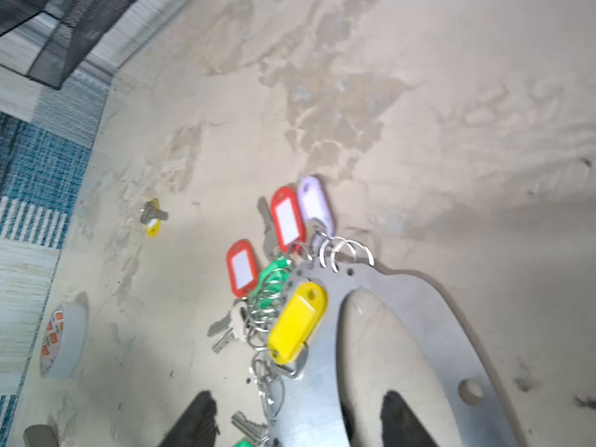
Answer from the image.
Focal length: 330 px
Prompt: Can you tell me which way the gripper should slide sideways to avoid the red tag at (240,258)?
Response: Right.

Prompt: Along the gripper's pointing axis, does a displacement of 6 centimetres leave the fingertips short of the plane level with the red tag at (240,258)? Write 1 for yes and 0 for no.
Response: 1

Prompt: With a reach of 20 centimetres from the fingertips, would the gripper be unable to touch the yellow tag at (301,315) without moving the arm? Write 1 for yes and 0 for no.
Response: 0

